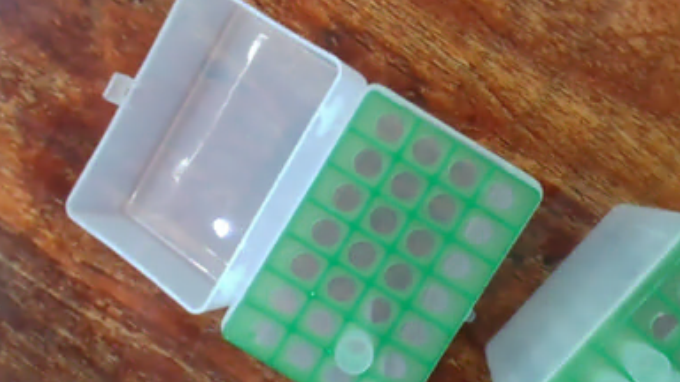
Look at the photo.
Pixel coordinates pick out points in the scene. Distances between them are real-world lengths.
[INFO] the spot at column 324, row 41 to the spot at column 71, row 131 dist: 15 cm
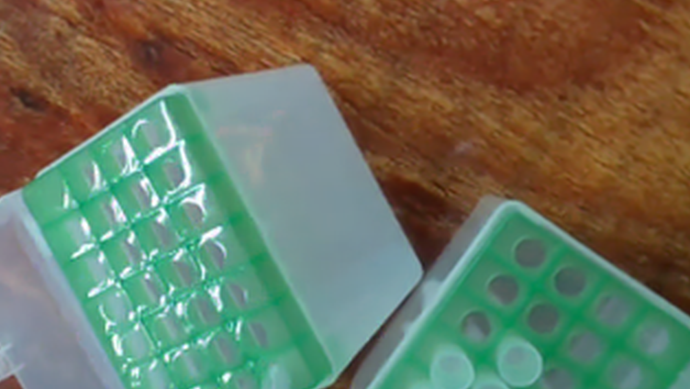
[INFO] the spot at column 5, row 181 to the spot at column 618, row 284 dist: 32 cm
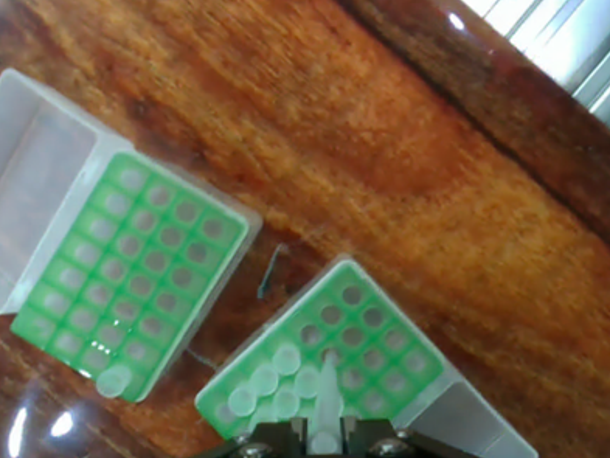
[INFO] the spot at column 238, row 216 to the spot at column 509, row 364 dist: 25 cm
